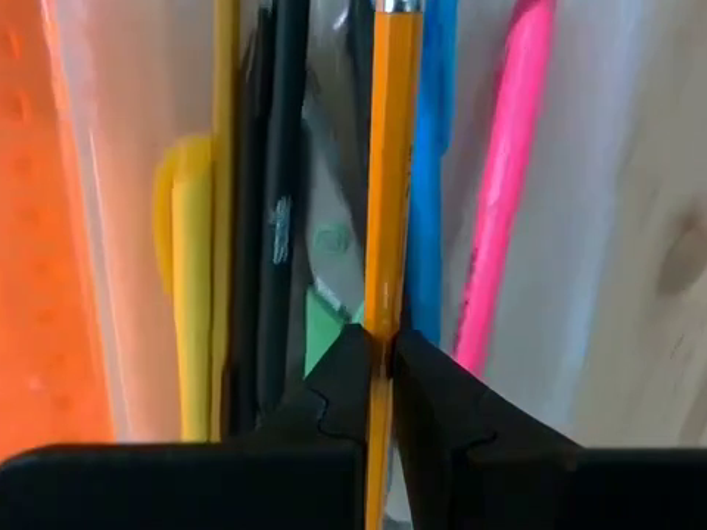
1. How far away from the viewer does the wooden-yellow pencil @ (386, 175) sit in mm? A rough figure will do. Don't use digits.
eighty-eight millimetres
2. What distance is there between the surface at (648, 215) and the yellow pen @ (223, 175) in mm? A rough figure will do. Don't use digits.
one hundred forty-four millimetres
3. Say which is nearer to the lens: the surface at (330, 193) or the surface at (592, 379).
the surface at (330, 193)
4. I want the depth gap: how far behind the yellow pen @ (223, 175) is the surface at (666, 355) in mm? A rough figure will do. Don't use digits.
forty-two millimetres
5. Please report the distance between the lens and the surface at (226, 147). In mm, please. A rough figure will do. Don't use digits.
one hundred forty millimetres
